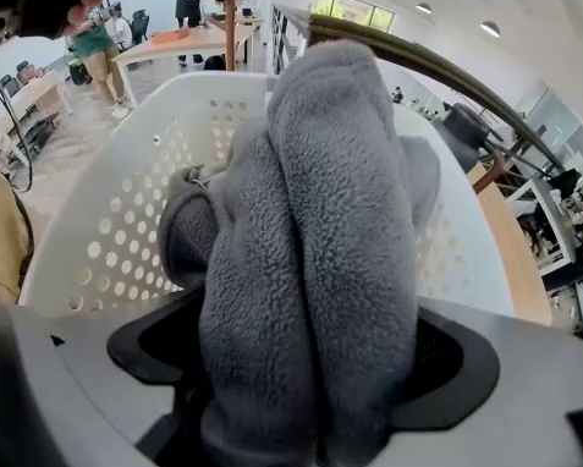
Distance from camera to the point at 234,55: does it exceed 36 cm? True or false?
true

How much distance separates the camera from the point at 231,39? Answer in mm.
414 mm

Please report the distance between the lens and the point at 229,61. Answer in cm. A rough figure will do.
49 cm

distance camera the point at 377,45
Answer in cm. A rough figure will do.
32 cm

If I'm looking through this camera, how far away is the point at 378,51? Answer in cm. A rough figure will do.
33 cm

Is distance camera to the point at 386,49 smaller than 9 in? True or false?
false

